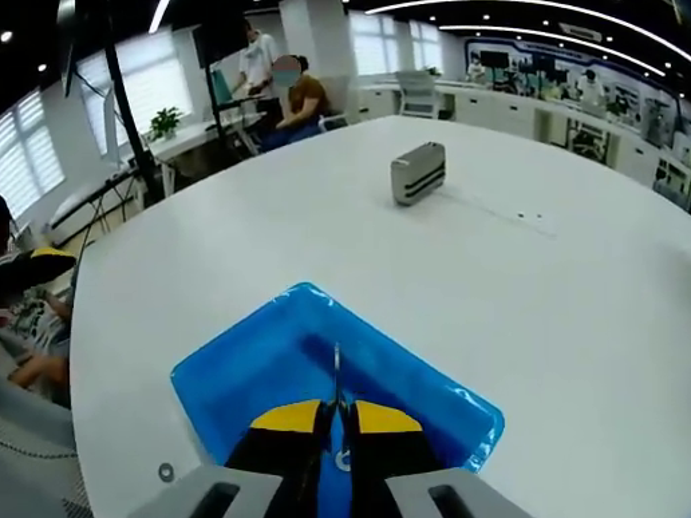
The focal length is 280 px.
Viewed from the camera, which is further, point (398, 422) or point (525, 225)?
point (525, 225)

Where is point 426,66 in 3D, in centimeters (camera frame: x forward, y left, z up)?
(498.7, -180.9, 422.0)

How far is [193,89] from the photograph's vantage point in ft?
10.142

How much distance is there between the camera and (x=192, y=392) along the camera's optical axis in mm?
149

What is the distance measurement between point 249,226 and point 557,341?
16.08 inches

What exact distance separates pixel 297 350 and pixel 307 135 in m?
1.871

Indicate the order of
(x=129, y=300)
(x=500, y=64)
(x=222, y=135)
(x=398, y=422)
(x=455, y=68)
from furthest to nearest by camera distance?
(x=455, y=68) → (x=500, y=64) → (x=222, y=135) → (x=129, y=300) → (x=398, y=422)

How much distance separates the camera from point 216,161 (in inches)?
91.65

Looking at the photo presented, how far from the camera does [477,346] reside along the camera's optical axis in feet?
0.664

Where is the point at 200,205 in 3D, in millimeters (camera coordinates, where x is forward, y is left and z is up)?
(516, 293, 110)

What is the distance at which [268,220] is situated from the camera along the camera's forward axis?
1.346 feet

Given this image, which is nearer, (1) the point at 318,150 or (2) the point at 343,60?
(1) the point at 318,150

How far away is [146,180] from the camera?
0.709 metres

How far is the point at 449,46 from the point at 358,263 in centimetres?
737.9

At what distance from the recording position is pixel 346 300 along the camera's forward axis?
262 mm

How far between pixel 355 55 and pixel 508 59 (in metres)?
2.574

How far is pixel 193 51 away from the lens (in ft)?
9.240

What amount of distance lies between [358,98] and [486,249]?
10.655ft

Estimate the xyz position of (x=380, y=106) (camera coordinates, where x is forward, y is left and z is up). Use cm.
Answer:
(274.9, -39.7, 165.6)

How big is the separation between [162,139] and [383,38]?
4352 mm

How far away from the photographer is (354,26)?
12.207 ft

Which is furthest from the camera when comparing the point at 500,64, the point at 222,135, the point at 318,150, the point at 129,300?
the point at 500,64

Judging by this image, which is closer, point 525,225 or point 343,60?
point 525,225
